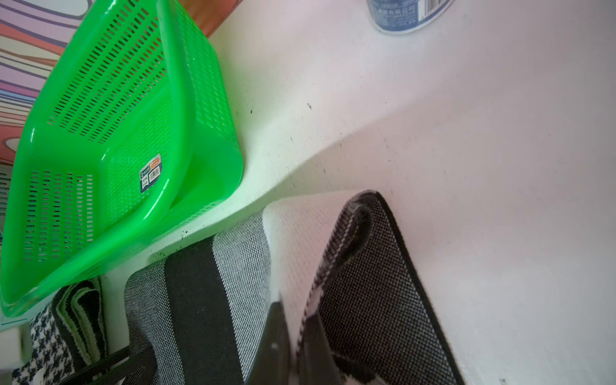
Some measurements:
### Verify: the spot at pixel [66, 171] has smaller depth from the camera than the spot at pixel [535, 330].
no

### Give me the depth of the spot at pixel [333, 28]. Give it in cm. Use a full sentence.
The range from the camera to the spot at pixel [333, 28] is 20 cm.

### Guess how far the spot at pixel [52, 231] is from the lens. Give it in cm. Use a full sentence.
From the viewpoint of this photo, the spot at pixel [52, 231] is 32 cm away.

